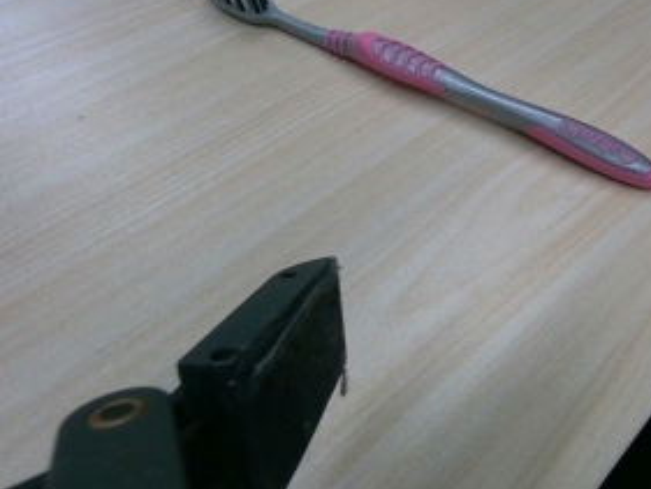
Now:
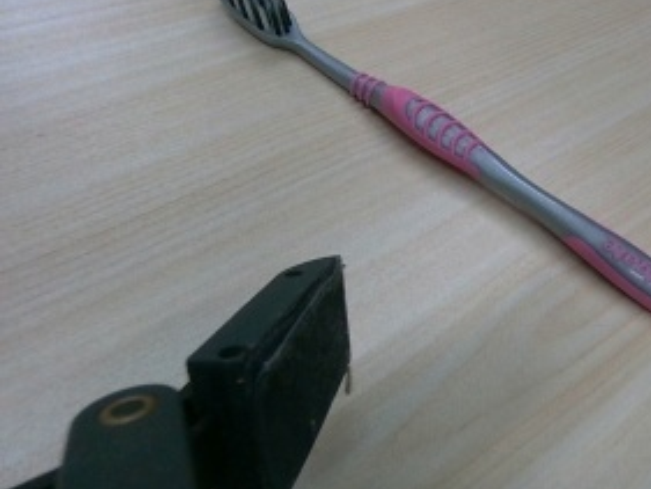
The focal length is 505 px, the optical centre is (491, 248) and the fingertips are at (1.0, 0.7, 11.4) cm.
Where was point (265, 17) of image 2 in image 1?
out of view
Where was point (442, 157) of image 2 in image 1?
[411, 83]
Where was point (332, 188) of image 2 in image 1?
[323, 123]
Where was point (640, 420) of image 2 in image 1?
[618, 265]
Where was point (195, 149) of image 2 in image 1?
[203, 111]
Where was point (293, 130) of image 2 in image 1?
[283, 85]
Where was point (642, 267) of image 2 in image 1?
[598, 139]
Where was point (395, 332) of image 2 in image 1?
[391, 223]
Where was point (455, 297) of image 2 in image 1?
[439, 191]
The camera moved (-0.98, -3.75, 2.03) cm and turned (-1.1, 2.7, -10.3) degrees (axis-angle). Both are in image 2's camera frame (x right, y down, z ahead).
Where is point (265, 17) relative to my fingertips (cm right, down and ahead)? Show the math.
Match in image 1: out of view, so can't triangulate
Depth by eye ≈ 15.6 cm
Right of the camera = (x - centre x) × depth / focal length = (265 - 491) × 15.6 / 505 = -7.0 cm
Down from the camera = (y - centre y) × depth / focal length = (17 - 248) × 15.6 / 505 = -7.1 cm
Offset = (right, down, depth) - fingertips = (-7.0, -7.1, 15.6) - (1.0, 0.7, 11.4) = (-8.0, -7.8, 4.2) cm
Is that point where the fingertips would close? no
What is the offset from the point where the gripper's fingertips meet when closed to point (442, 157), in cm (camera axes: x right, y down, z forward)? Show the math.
Match in image 1: (411, 83)
Lens distortion: small
Corrected for the turn = (411, 83) rotated by (1.1, -2.7, 10.3) degrees = (418, 57)
Parallax in y = 57 - 157 = -100 px
Pixels from centre = 57 - 248 = -191 px
Depth = (focal length × move down - pixels from centre × move ahead) / parallax = (505 × (-3.75) - (-191) × 2.03) / (-100) = (-1893.75 - (-387.73)) / (-100) = -1506.02 / (-100) = 15.1 cm
Right of the camera = (x - centre x) × depth / focal length = (442 - 491) × 15.1 / 505 = -1.5 cm
Down from the camera = (y - centre y) × depth / focal length = (157 - 248) × 15.1 / 505 = -2.7 cm
Offset = (right, down, depth) - fingertips = (-1.5, -2.7, 15.1) - (1.0, 0.7, 11.4) = (-2.5, -3.4, 3.7) cm
Is that point where the fingertips would close? no
